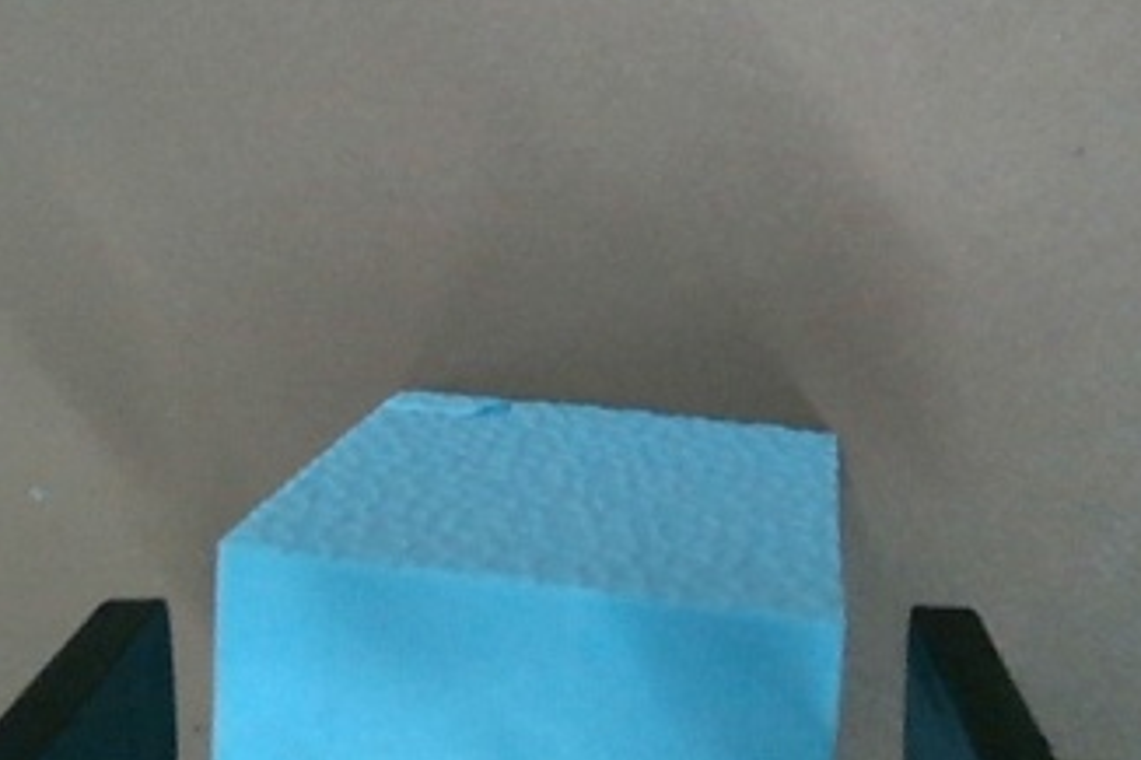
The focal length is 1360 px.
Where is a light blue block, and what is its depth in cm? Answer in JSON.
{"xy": [530, 639], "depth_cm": 12.4}
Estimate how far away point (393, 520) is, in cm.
13.7
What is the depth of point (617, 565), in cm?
13.0
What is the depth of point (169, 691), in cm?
15.3
